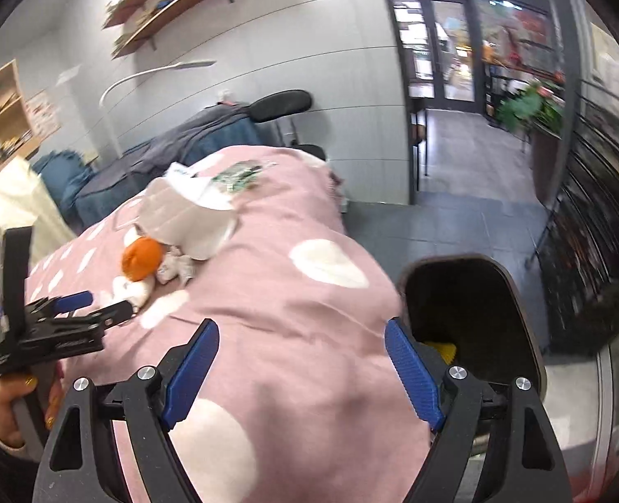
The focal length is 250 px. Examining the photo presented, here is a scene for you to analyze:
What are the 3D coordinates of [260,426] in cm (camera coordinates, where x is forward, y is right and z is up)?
(10.8, -2.5, -9.1)

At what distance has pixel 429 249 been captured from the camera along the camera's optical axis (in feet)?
3.567

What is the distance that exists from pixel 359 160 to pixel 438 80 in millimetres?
3262

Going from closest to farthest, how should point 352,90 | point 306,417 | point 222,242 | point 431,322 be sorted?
point 306,417
point 222,242
point 431,322
point 352,90

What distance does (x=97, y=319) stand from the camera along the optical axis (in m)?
0.144

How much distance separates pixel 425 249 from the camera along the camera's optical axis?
3.588ft

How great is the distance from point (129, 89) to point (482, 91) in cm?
444.6

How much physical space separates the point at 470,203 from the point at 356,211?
70.5 cm

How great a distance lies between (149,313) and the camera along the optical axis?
0.234m

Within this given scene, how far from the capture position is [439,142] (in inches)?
89.77

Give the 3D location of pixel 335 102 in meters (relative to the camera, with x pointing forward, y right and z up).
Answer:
(1.085, 0.130, 0.727)

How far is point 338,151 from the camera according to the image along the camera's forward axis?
1275 millimetres

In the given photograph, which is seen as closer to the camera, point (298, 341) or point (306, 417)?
point (306, 417)

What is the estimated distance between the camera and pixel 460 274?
1.276 ft

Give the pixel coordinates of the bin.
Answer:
(525, 311)

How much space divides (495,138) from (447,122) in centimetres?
74.5

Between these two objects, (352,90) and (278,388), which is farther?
(352,90)

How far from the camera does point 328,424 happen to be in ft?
0.370
